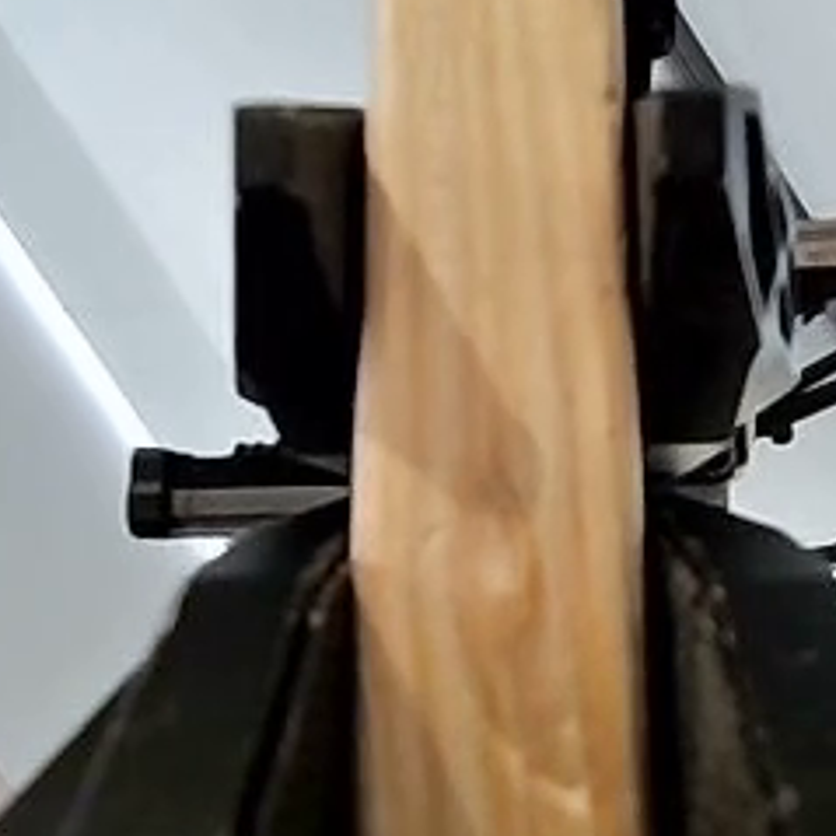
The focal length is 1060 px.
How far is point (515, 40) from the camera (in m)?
0.091
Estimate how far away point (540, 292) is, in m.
0.084
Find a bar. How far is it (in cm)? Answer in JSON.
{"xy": [494, 428], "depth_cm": 8.0}
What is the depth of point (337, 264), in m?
0.084
